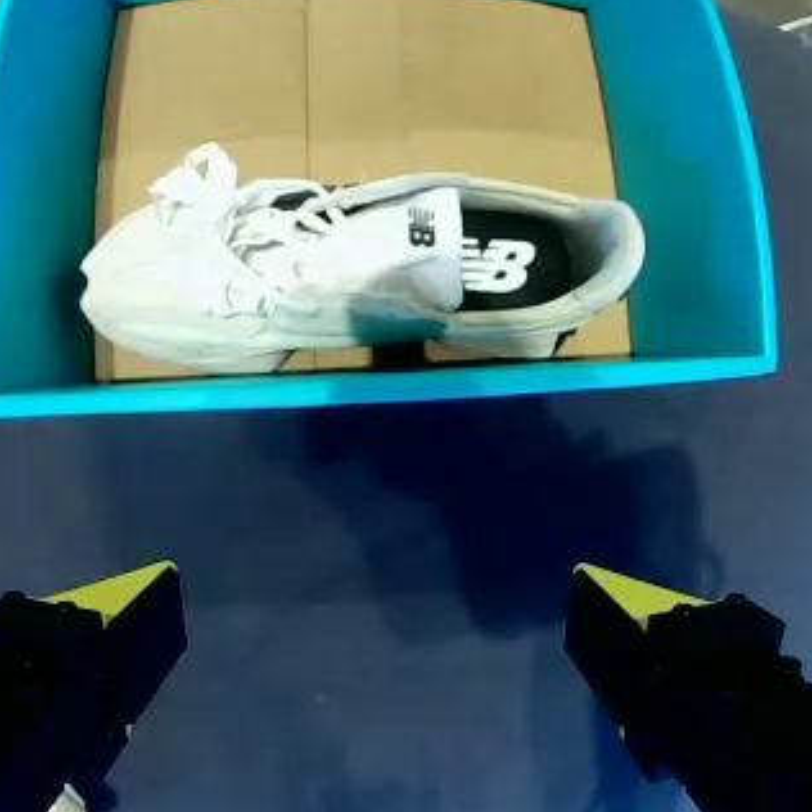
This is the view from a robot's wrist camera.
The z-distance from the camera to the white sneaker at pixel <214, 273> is 23.5 cm.
